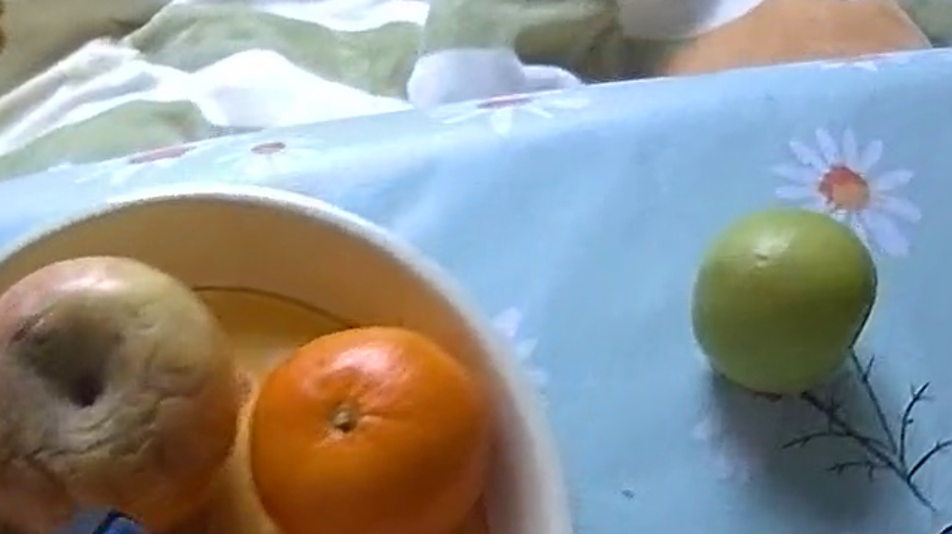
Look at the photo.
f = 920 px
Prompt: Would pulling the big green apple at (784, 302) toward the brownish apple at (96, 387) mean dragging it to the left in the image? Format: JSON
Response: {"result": "yes"}

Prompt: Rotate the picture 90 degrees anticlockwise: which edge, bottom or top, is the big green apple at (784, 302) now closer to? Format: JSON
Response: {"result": "top"}

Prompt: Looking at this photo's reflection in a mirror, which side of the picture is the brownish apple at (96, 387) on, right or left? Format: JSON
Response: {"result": "right"}

